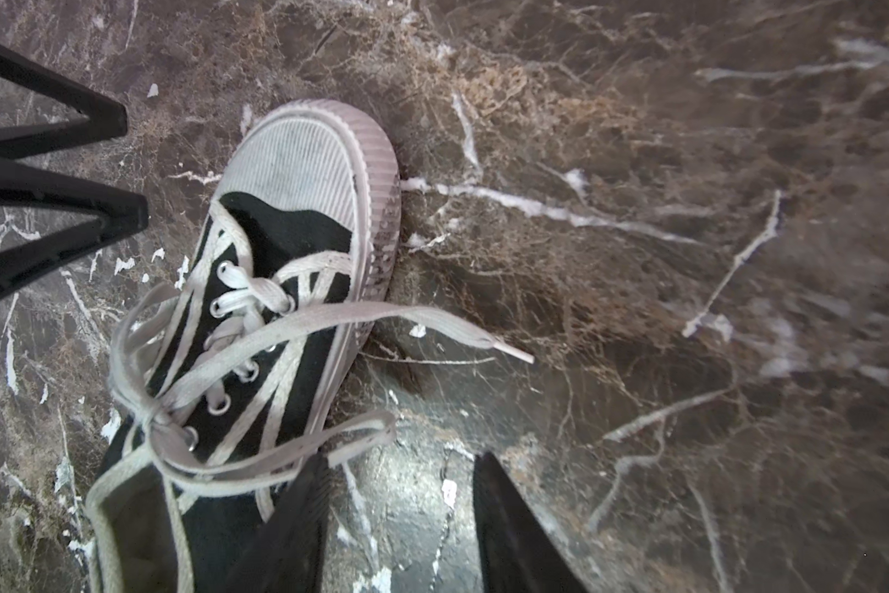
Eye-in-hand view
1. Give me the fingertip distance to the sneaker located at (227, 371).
8.2 cm
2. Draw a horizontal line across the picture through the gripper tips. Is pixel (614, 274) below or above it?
above
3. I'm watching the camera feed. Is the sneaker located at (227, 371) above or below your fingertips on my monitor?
above
